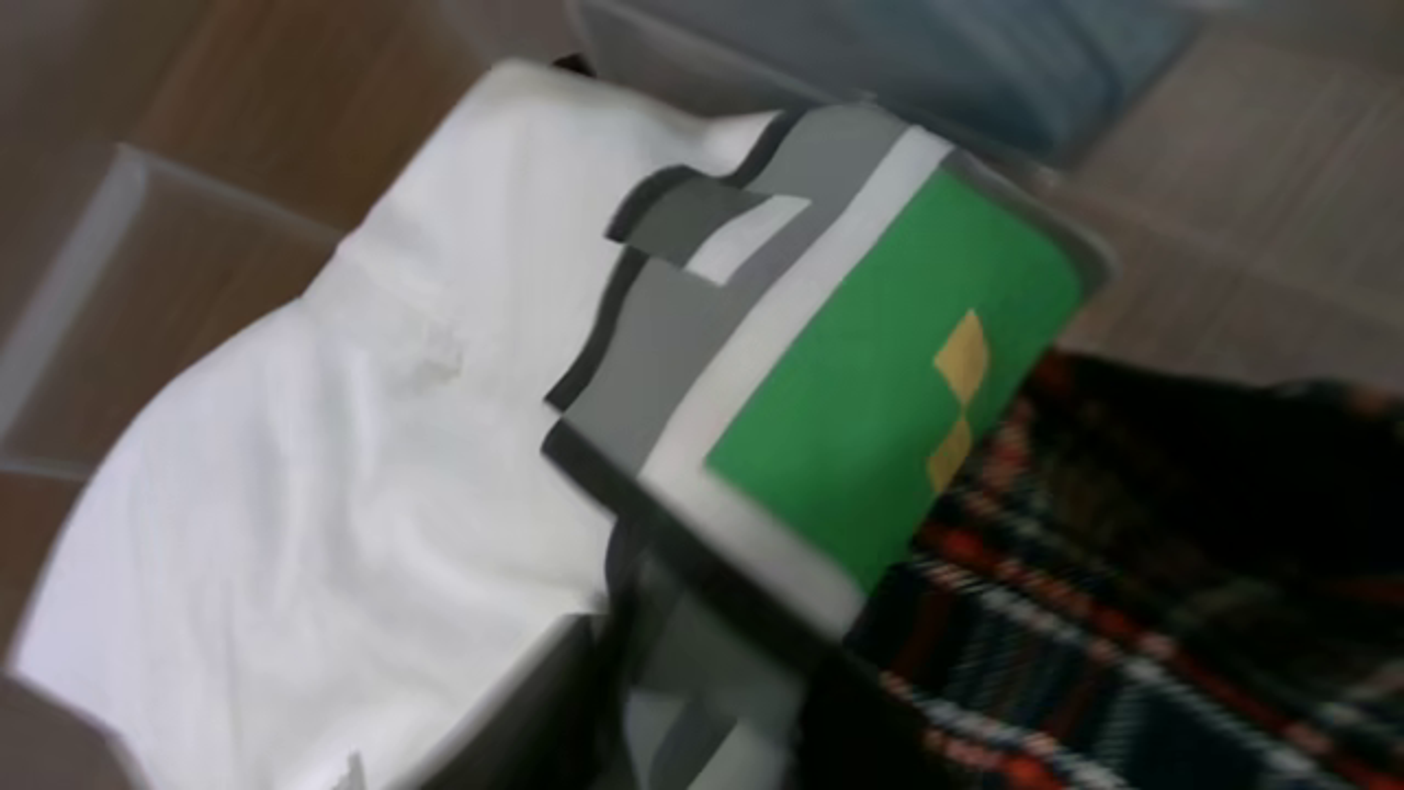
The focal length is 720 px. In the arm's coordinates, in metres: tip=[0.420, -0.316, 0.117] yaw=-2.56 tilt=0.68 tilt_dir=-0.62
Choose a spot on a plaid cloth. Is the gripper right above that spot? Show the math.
Plaid cloth: pixel (1128, 628)
Going straight down, the gripper lands at: (697, 649)
Error right in the picture ≈ 0.069 m
Error up in the picture ≈ -0.004 m
Picture right, in the arm's axes = (cos(yaw), sin(yaw)) = (cos(-2.56), sin(-2.56)) = (-0.836, -0.549)
Picture up, in the arm's axes = (-sin(yaw), cos(yaw)) = (0.549, -0.836)
Move = error right × picture right + error up × picture up = 0.069 × (-0.836, -0.549) + (-0.004) × (0.549, -0.836) = (-0.060, -0.035) m
Target = tip + move = (0.420, -0.316) + (-0.060, -0.035) = (0.360, -0.351) m
Distance to move = √((-0.060)² + (-0.035)²) = 0.069 m
Lined up (within 0.02 m)? 0.069 ≥ 0.02, so no
